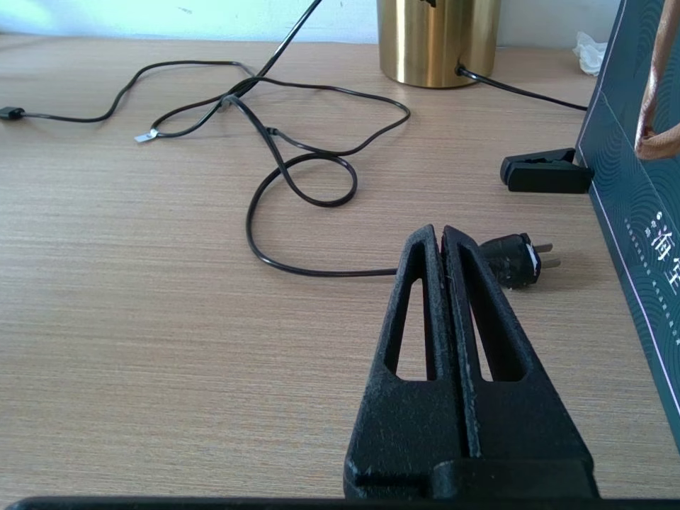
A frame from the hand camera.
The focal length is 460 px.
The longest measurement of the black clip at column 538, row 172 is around 66 millimetres.
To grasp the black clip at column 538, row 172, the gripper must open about 30 millimetres.
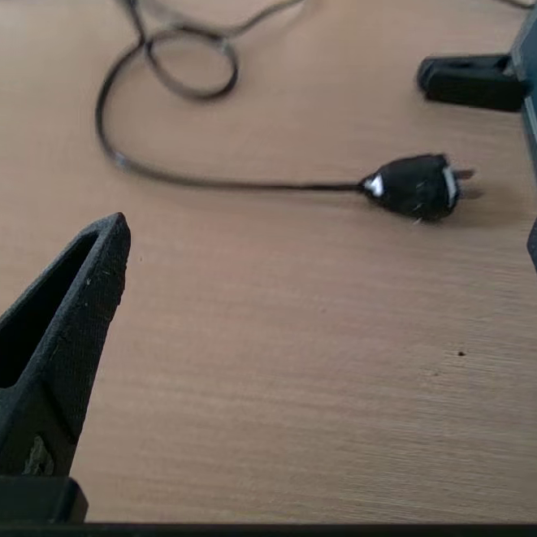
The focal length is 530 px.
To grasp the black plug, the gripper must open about 38 millimetres.
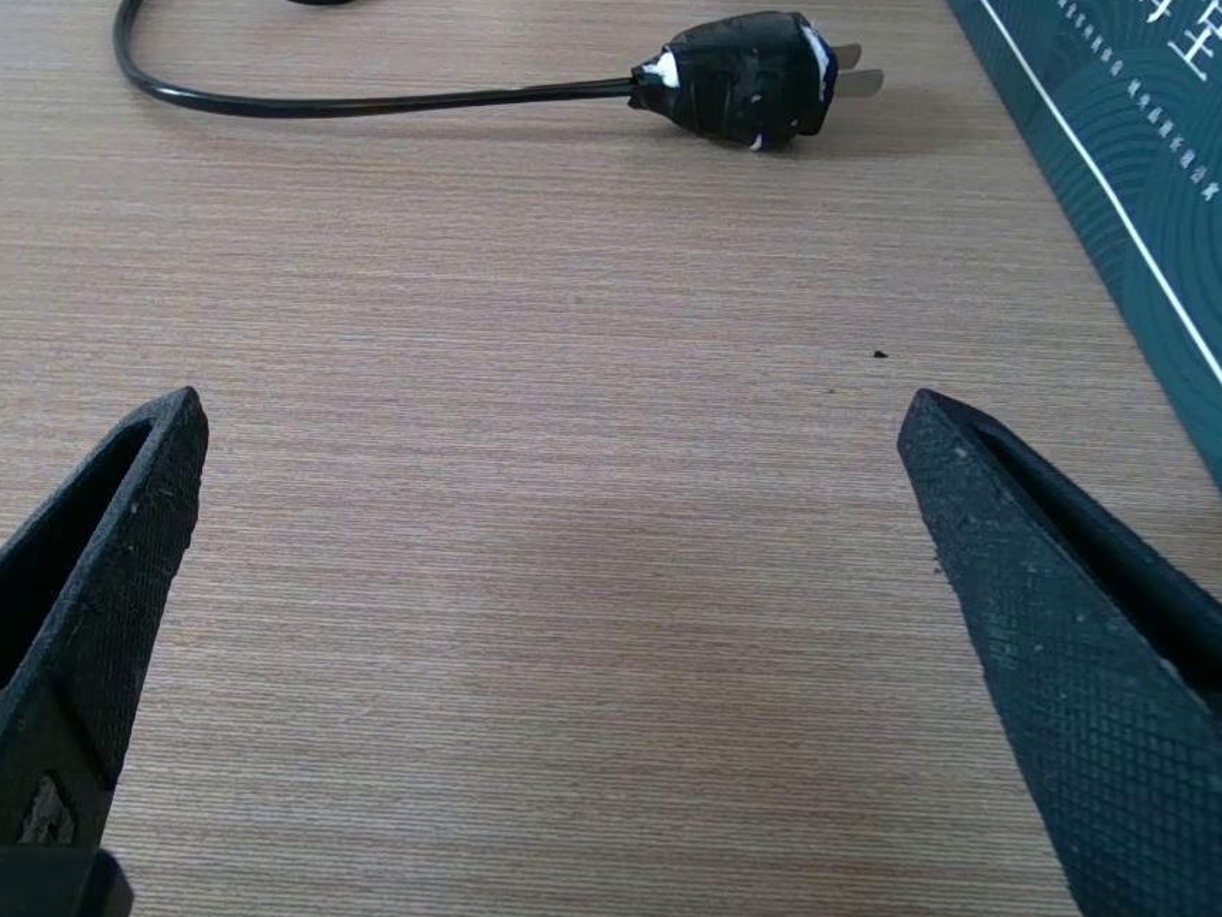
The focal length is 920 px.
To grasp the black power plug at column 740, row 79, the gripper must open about 32 millimetres.
